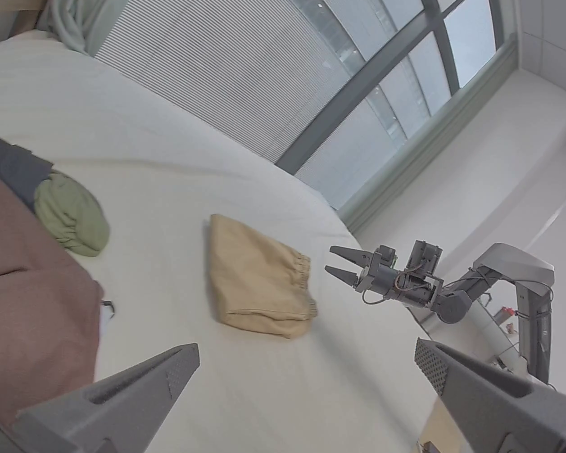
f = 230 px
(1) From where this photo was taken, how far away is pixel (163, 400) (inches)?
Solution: 2.6 inches
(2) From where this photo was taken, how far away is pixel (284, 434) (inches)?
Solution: 10.2 inches
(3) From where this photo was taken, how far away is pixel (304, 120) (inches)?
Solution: 58.8 inches
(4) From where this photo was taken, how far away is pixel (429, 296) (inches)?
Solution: 14.9 inches
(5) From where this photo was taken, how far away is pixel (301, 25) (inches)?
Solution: 40.7 inches
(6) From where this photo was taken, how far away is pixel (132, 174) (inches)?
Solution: 17.1 inches
